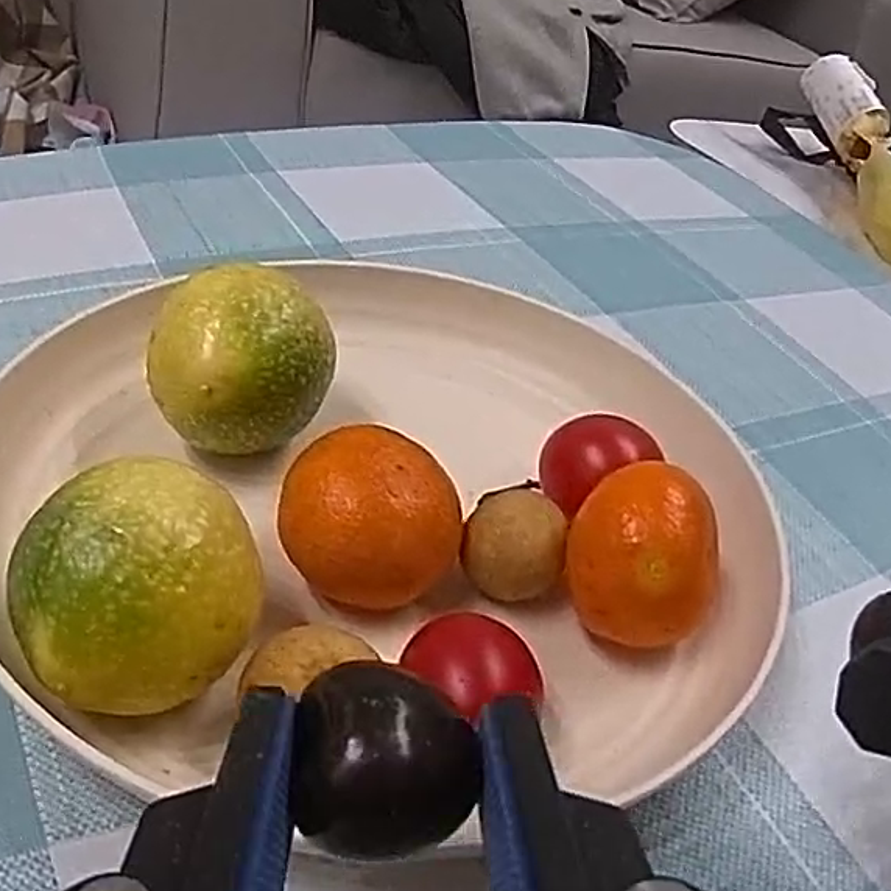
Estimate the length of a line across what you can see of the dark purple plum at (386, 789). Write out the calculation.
Physical size ~ 2.5 cm
Opposite edges: (386, 664), (386, 859)
Size in the image = 859 - 664 = 195 px
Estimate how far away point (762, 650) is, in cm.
18.6
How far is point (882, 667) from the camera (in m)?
0.130
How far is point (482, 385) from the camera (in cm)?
28.5
